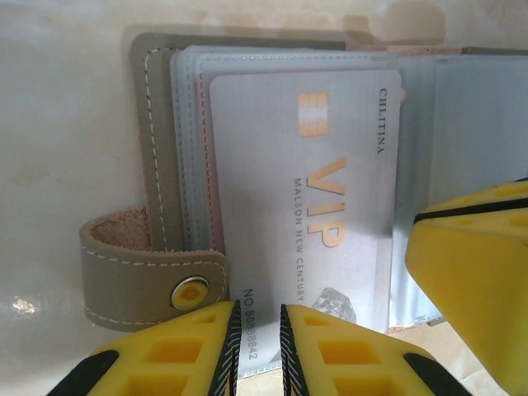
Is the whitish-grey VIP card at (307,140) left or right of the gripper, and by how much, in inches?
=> Should be 0.5in right.
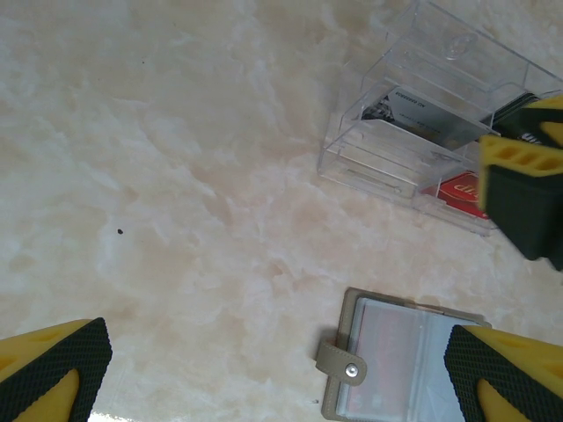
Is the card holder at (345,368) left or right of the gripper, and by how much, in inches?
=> Should be 2.0in right.
